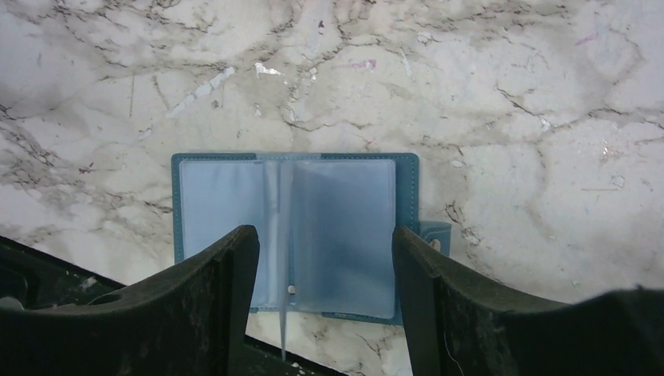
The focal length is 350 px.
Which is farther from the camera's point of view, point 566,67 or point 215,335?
point 566,67

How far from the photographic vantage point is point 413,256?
105 mm

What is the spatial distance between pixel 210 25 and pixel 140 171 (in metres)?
0.112

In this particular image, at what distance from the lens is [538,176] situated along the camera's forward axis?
189 mm

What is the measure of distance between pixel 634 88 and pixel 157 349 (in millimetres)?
234

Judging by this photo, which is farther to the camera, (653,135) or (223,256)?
(653,135)

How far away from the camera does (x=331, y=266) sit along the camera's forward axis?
210 mm

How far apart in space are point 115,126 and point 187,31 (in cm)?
8.6

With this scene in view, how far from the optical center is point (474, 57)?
0.190 meters

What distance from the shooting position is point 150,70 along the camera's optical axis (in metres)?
0.236

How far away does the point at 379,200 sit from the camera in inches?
7.87

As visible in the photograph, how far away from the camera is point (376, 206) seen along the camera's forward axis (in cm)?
20.0

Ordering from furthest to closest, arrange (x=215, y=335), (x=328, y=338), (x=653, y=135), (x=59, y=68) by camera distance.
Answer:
1. (x=59, y=68)
2. (x=328, y=338)
3. (x=653, y=135)
4. (x=215, y=335)

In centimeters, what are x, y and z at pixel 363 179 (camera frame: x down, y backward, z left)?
(-0.5, -20.1, -1.9)

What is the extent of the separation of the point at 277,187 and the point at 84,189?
0.518 ft

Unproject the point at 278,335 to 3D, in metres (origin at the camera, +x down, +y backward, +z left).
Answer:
(0.100, -0.233, 0.036)

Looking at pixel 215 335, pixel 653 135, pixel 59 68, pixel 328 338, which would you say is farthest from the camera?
pixel 59 68

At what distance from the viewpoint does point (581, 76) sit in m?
0.180

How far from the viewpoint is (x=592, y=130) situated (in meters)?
0.181

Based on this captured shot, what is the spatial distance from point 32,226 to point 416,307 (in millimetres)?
312

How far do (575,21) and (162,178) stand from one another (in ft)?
0.875

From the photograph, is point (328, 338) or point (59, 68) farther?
point (59, 68)

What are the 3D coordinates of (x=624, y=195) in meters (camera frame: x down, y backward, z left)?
(0.004, -0.180, -0.156)
